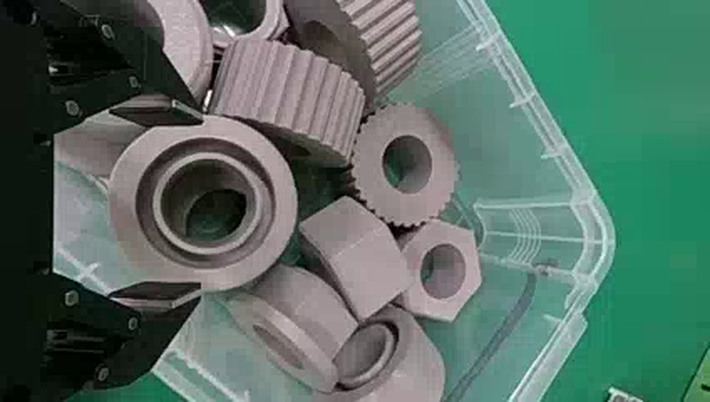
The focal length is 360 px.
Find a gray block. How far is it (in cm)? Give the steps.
Location: (360, 252)
Endpoints: (322, 210), (393, 299)
Apparent size = √((393 - 322)² + (299 - 210)²) = 114 px
Physical size ≈ 8.5 cm
Depth = focal length × physical size / apparent size = 360 × 8.5 / 114 = 26.8 cm
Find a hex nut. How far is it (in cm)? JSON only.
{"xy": [441, 290], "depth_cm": 34.2}
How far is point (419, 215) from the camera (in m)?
0.311
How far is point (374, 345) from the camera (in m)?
0.291
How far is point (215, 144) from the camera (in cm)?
20.4
